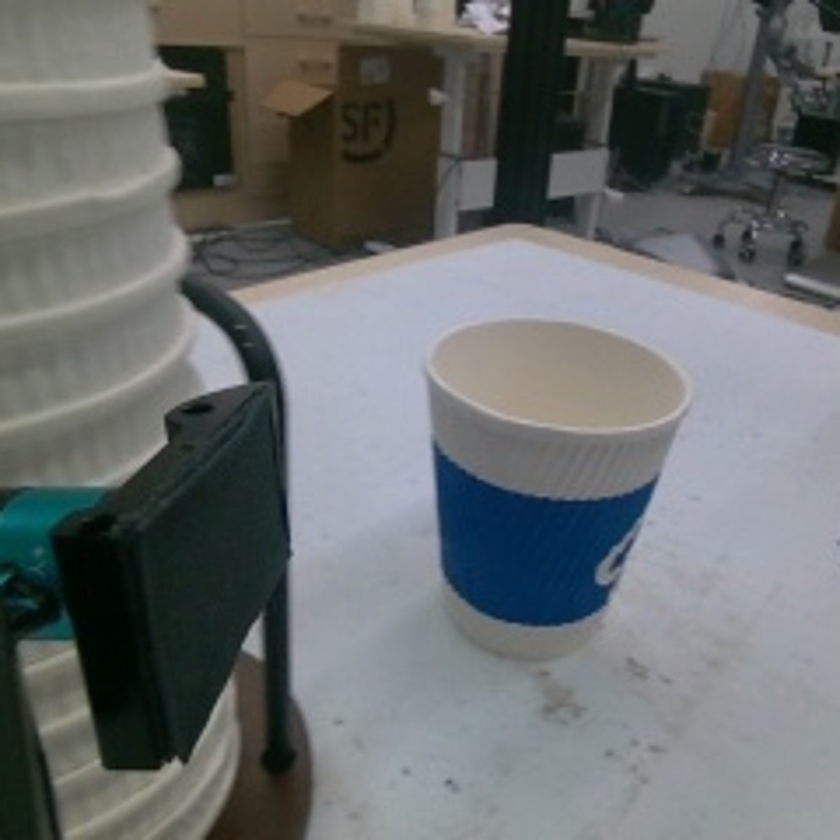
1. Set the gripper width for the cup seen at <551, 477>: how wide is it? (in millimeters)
About 65 mm.
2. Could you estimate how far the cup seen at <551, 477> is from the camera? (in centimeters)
20.3 cm, roughly.
